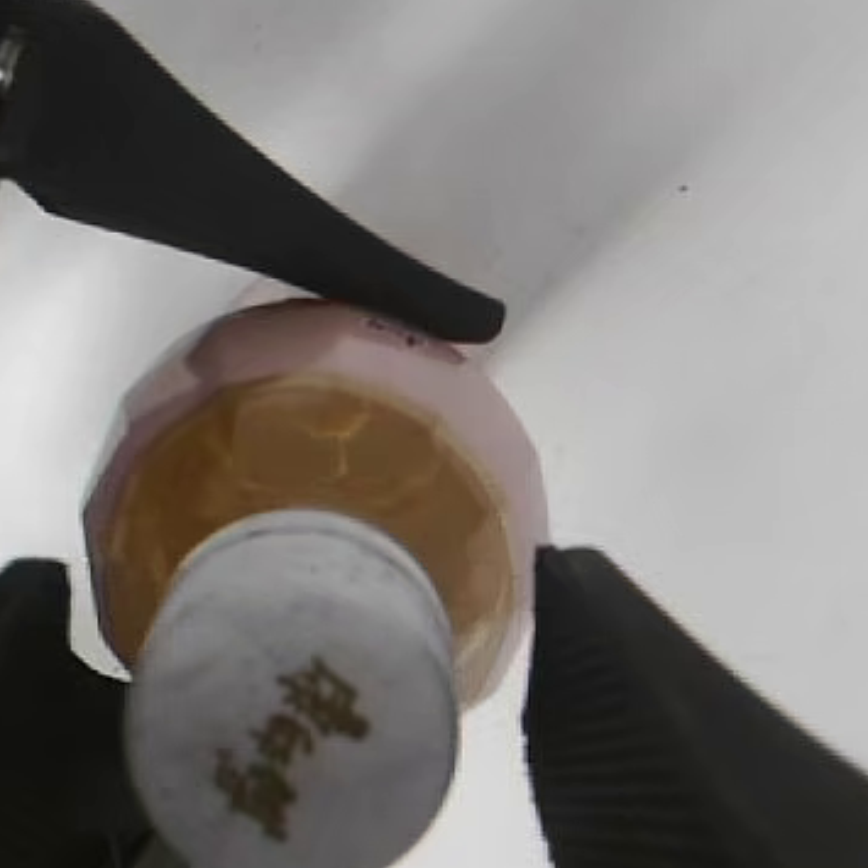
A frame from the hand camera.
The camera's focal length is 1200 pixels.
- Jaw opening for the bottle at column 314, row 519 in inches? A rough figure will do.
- ~2 inches
